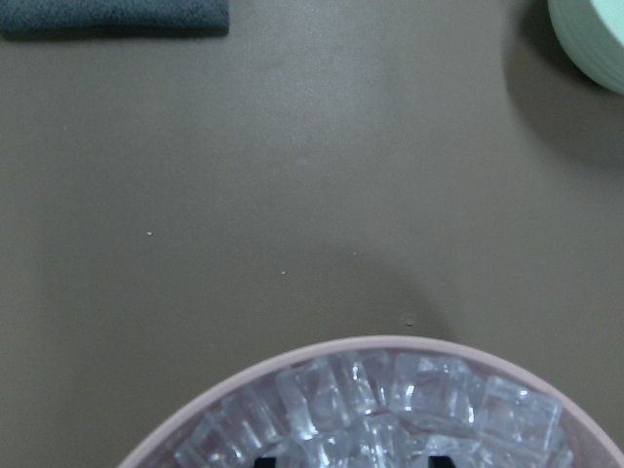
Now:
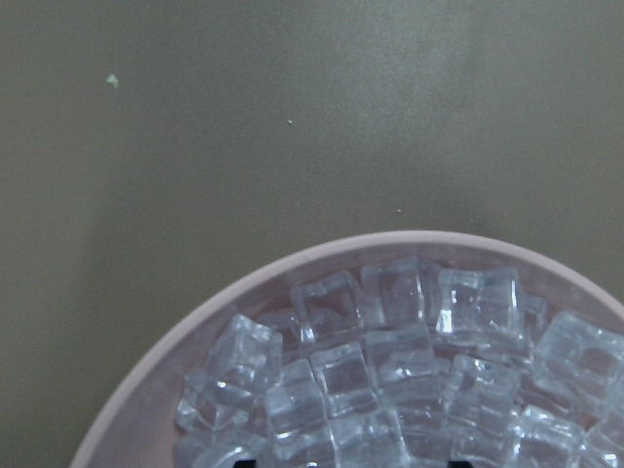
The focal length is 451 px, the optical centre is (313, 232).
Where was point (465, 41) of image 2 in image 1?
[286, 93]
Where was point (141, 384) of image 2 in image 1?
out of view
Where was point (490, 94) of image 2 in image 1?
[328, 131]
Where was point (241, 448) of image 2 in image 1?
out of view
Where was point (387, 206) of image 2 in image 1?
[271, 272]
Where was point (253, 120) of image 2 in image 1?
[115, 245]
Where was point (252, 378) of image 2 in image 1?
out of view
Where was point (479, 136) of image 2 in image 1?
[332, 173]
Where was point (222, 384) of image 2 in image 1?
out of view
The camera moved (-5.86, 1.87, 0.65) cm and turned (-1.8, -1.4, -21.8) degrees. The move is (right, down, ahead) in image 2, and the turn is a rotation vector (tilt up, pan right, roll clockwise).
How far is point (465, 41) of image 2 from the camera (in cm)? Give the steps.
In image 1: (286, 93)
Lens distortion: small
Corrected for the turn = (286, 93) rotated by (1.8, 1.4, 21.8) degrees = (353, 80)
Shift in x = 353 - 465 = -112 px
Pixels from centre = 353 - 313 = 40 px
Depth = (focal length * move right - pixels from centre * move ahead) / shift = (451 * (-5.86) - 40 * 0.65) / (-112) = (-2642.86 - 26) / (-112) = -2668.86 / (-112) = 23.8 cm
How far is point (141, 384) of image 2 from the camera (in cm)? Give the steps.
In image 1: out of view, so can't triangulate
Estimated depth ≈ 20.2 cm
